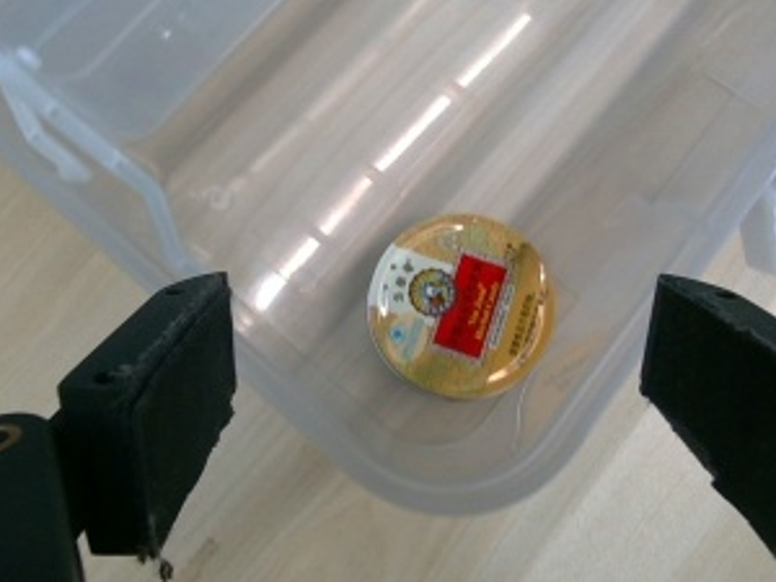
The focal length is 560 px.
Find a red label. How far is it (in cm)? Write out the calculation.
Pixel: (461, 306)
Endpoints: (455, 350), (486, 259)
Size in the image = √((486 − 455)² + (350 − 259)²) = 96 px
Physical size ≈ 3.6 cm
Depth = focal length × physical size / size in the image = 560 × 3.6 / 96 = 21.0 cm
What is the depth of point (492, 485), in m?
0.218
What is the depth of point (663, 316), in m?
0.092
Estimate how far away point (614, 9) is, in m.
0.263
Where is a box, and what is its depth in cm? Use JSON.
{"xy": [166, 117], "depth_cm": 25.7}
